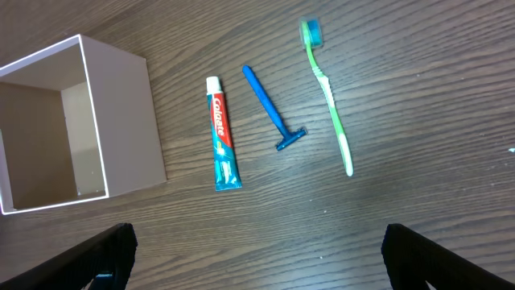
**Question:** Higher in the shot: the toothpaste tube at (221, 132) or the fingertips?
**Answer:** the toothpaste tube at (221, 132)

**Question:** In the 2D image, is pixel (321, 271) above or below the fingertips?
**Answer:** below

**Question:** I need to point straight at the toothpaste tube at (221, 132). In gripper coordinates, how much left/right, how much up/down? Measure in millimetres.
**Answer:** left by 44 millimetres / down by 54 millimetres

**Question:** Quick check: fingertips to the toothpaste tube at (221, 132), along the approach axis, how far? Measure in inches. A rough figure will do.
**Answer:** about 9 inches

